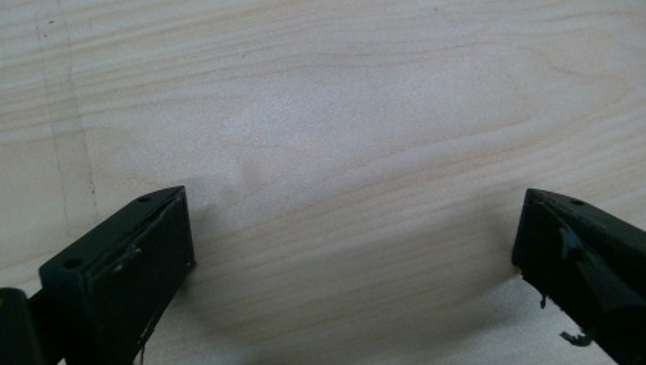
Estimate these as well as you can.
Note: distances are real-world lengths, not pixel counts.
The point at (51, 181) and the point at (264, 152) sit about 2.6 inches from each other.
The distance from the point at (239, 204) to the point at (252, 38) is 2.1 inches.
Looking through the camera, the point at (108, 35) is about 4.2 inches away.
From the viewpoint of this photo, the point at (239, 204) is 3.9 inches away.
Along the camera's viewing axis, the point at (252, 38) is 4.2 inches out.
